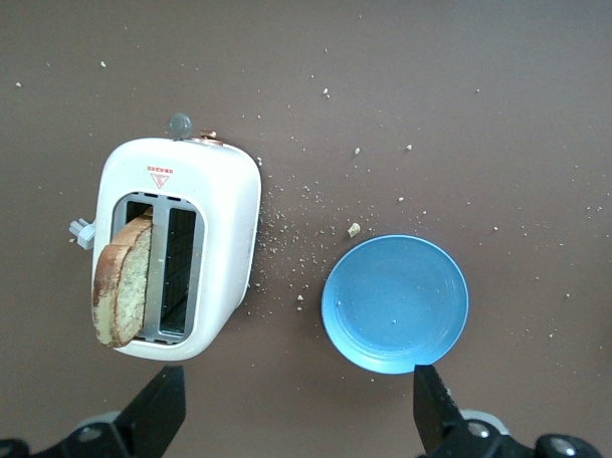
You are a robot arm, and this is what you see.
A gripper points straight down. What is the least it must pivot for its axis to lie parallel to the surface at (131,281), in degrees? 4
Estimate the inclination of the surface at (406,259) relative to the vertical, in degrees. 78
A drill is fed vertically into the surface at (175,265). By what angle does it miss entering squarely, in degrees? 85
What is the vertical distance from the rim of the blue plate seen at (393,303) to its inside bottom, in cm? 2.0
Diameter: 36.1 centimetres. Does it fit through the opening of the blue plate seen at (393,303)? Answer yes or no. no
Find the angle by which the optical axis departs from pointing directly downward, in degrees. 11
